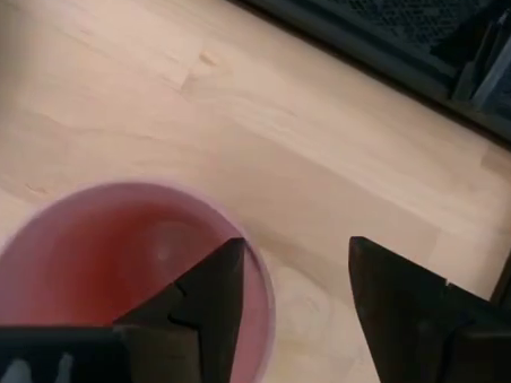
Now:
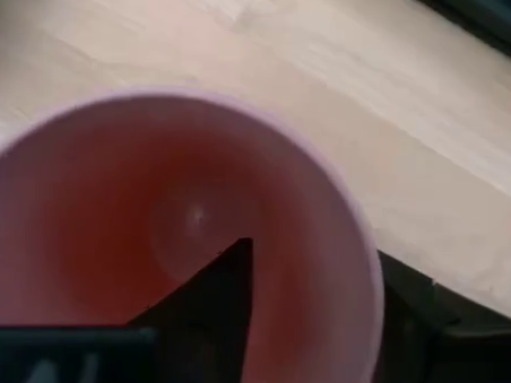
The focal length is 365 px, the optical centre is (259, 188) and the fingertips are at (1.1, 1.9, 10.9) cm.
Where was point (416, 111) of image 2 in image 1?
[338, 151]
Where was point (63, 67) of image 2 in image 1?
[40, 134]
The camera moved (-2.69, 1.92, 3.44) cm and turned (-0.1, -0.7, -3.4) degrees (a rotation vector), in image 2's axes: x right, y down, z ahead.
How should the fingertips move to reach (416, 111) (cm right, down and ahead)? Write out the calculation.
In image 1: (338, 151)
Lens distortion: small
Without the rotation = (338, 151) rotated by (0.1, 0.7, 3.4) degrees = (345, 155)
Disparity in x = 345 - 416 = -71 px
Pixels from centre = 345 - 259 = 86 px
Depth = (focal length * move right - pixels from centre * move ahead) / disparity = (365 * (-2.69) - 86 * 3.44) / (-71) = (-981.85 - 295.84) / (-71) = -1277.69 / (-71) = 18.0 cm
Right of the camera = (x - centre x) * depth / focal length = (416 - 259) * 18.0 / 365 = 7.7 cm
Down from the camera = (y - centre y) * depth / focal length = (111 - 188) * 18.0 / 365 = -3.8 cm
From the fingertips = (right, down, depth) - fingertips = (7.7, -3.8, 18.0) - (1.1, 1.9, 10.9) = (6.6, -5.7, 7.1) cm
Is that point where the fingertips would close? no
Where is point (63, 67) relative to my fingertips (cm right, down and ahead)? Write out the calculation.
In image 1: (40, 134)
Lens distortion: small
Without the rotation = (40, 134) rotated by (0.1, 0.7, 3.4) degrees = (50, 121)
Disparity in y = 121 - 67 = 54 px
Pixels from centre = 121 - 188 = -67 px
Depth = (focal length * move down - pixels from centre * move ahead) / disparity = (365 * 1.92 - (-67) * 3.44) / 54 = (700.8 - (-230.48)) / 54 = 931.28 / 54 = 17.2 cm
Right of the camera = (x - centre x) * depth / focal length = (63 - 259) * 17.2 / 365 = -9.2 cm
Down from the camera = (y - centre y) * depth / focal length = (67 - 188) * 17.2 / 365 = -5.7 cm
From the fingertips = (right, down, depth) - fingertips = (-9.2, -5.7, 17.2) - (1.1, 1.9, 10.9) = (-10.3, -7.6, 6.3) cm
Is that point where the fingertips would close? no
